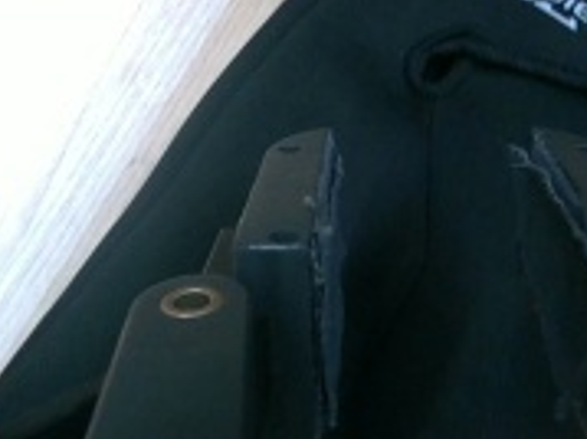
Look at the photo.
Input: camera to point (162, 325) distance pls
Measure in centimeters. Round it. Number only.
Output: 7
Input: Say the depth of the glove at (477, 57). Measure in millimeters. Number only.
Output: 147
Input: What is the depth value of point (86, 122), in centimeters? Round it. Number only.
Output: 17
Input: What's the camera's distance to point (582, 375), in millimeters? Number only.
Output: 84
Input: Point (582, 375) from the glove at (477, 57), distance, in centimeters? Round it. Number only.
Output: 8
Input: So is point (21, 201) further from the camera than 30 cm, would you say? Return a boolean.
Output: False
